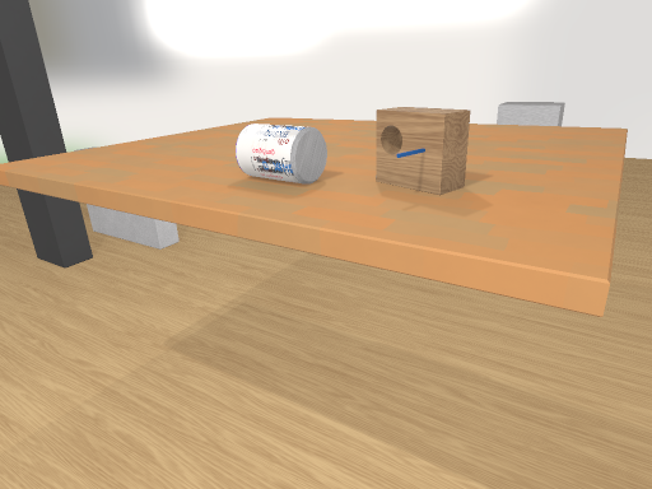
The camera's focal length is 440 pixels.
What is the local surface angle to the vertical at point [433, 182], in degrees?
0 degrees.
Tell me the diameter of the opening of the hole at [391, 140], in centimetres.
3.6 cm.
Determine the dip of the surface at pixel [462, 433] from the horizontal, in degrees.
0 degrees.
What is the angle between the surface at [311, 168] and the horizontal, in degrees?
90 degrees.
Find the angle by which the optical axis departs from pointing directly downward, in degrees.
68 degrees.
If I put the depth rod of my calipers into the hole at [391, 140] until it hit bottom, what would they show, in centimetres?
3.5 cm.
